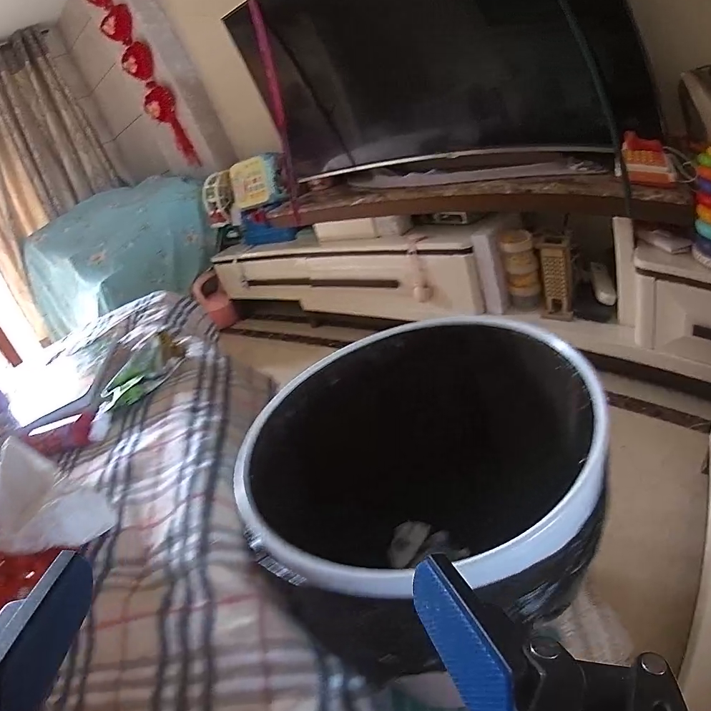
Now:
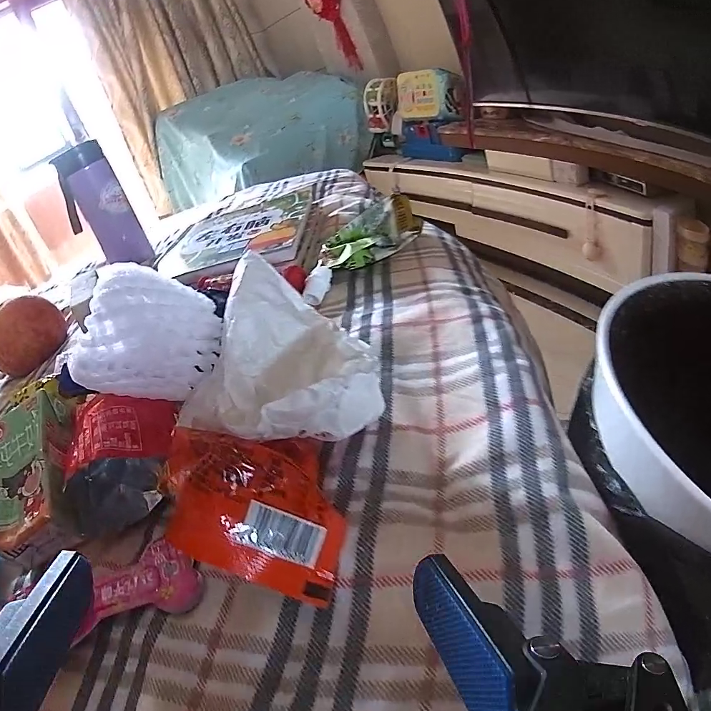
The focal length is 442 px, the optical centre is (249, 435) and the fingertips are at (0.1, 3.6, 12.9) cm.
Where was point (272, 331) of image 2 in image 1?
[20, 491]
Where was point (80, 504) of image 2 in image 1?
out of view
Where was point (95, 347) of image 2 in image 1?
out of view
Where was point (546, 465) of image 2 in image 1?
[194, 538]
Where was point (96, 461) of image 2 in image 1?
out of view
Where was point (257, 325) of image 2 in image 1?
[12, 489]
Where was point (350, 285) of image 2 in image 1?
[124, 420]
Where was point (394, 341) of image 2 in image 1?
[134, 465]
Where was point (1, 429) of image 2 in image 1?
out of view
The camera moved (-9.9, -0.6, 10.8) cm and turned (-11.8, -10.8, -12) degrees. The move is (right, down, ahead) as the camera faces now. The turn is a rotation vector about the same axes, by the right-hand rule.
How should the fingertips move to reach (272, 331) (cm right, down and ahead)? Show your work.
Same point in image 1: (20, 491)
Lens distortion: too large to triangulate
Depth: about 15.9 cm
Right of the camera = (x - centre x) * depth / focal length = (272 - 249) * 15.9 / 442 = 0.8 cm
Down from the camera = (y - centre y) * depth / focal length = (331 - 435) * 15.9 / 442 = -3.7 cm
From the fingertips = (right, down, depth) - fingertips = (0.8, -3.7, 15.9) - (0.1, 3.6, 12.9) = (0.7, -7.3, 3.0) cm
Between the fingers? no
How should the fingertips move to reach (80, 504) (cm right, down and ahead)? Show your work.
Same point in image 1: out of view, so can't triangulate
Depth: about 18.6 cm
Right of the camera: about -7.6 cm
Down from the camera: about 3.1 cm
From the fingertips = (right, down, depth) - fingertips = (-7.6, 3.1, 18.6) - (0.1, 3.6, 12.9) = (-7.7, -0.5, 5.7) cm
Between the fingers? no
